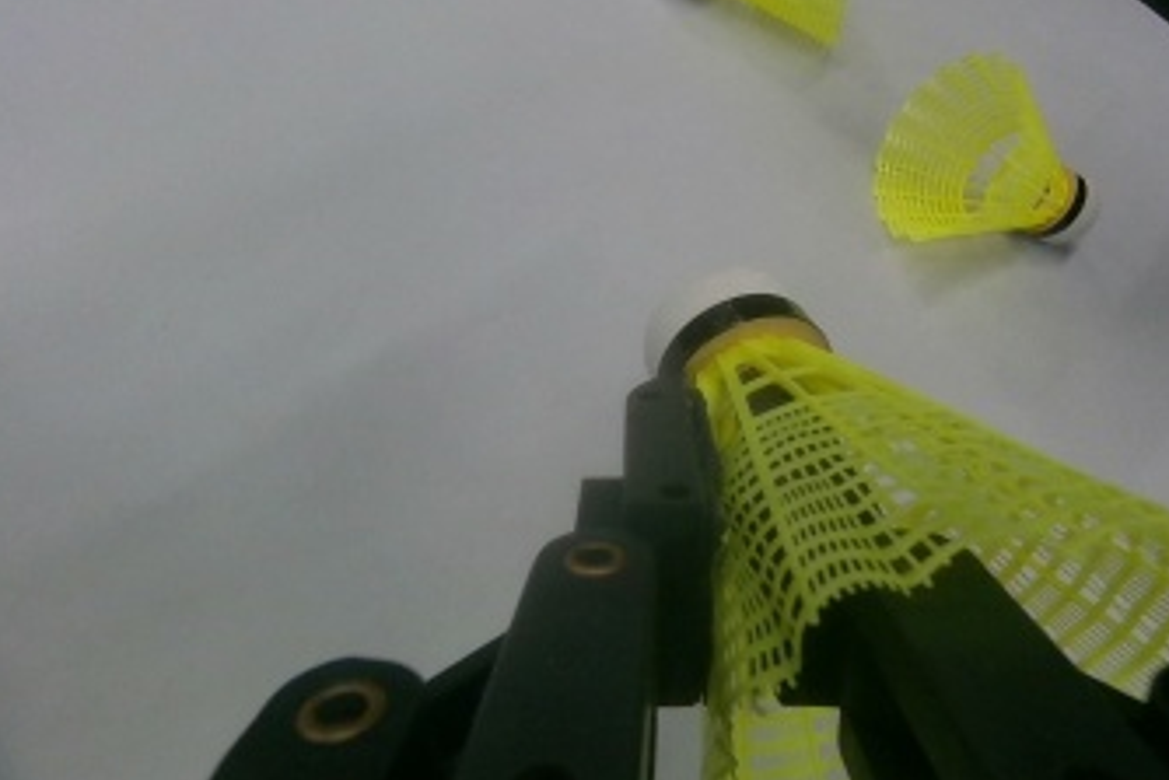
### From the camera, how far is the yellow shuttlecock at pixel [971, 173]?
282mm

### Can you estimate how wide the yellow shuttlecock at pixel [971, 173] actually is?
57mm

